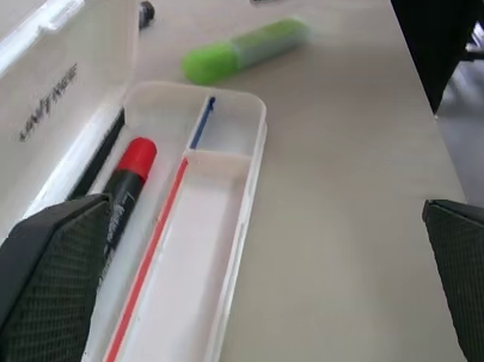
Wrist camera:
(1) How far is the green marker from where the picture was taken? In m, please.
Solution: That's 0.324 m.
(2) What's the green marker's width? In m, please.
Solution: Somewhere near 0.022 m.
